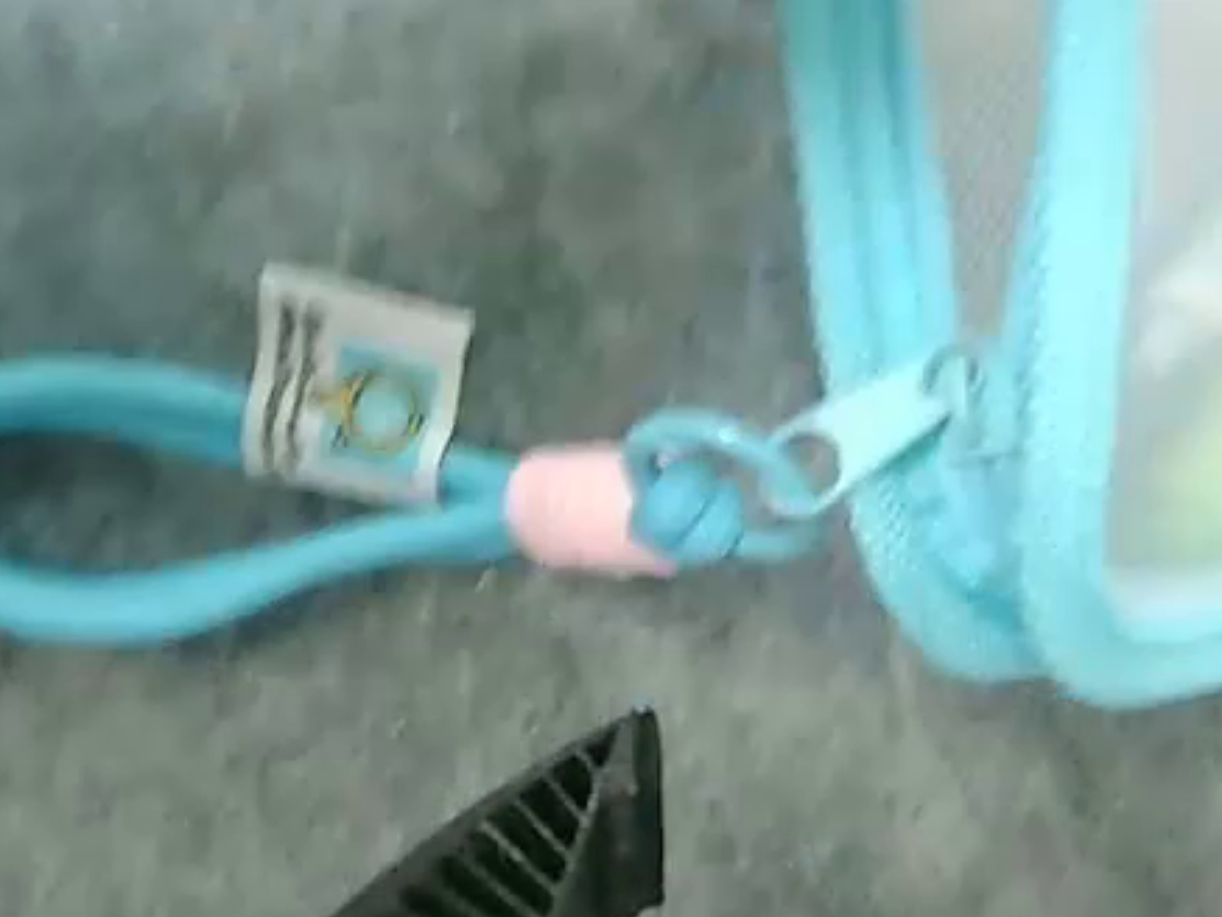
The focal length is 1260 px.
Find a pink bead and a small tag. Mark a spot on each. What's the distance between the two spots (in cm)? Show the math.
Pink bead: at (566, 504), depth ≈ 18.9 cm
Small tag: at (362, 364), depth ≈ 19.4 cm
Offset across the image ≈ 3.9 cm
Depth offset = 19.4 - 18.9 = 0.5 cm
Straight-line distance = √(offset across the image² + depth offset²) = √(3.9² + 0.5²) = 3.9 cm
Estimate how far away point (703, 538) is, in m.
0.187
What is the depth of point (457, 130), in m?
0.202
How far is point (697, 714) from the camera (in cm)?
20.2
